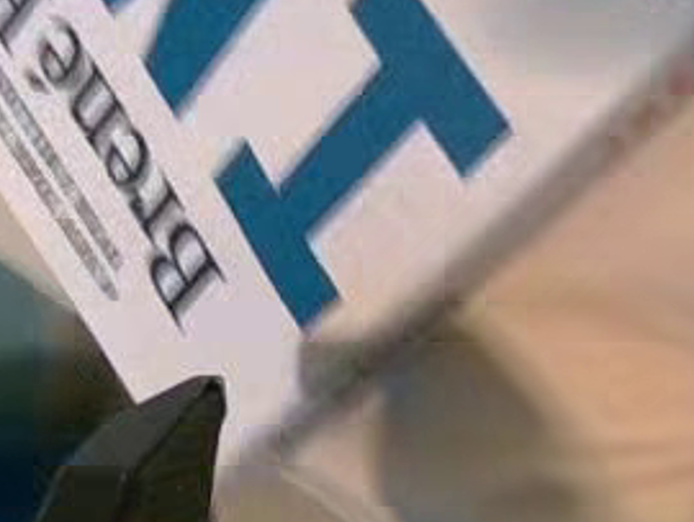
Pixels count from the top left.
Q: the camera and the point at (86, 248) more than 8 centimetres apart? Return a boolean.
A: true
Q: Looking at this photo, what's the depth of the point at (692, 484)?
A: 11.5 centimetres
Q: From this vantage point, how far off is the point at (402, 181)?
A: 10.8 centimetres
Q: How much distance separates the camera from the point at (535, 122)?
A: 9.7 centimetres
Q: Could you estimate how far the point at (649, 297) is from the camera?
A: 10.8 centimetres
